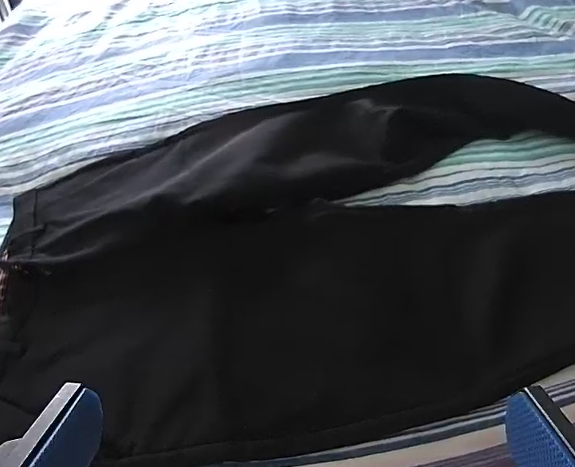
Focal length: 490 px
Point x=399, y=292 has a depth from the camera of 38.1 centimeters.
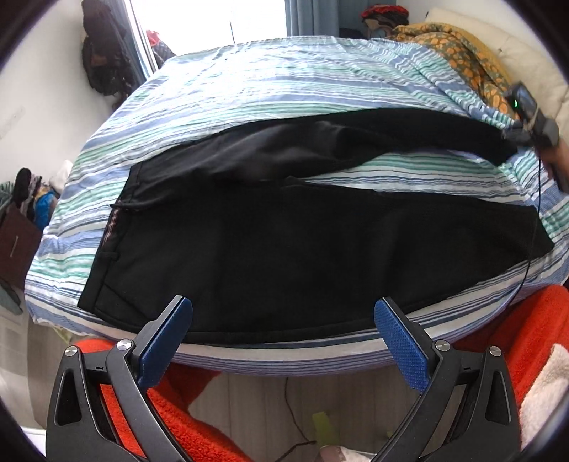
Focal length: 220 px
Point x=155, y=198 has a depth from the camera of 31.9 centimeters.
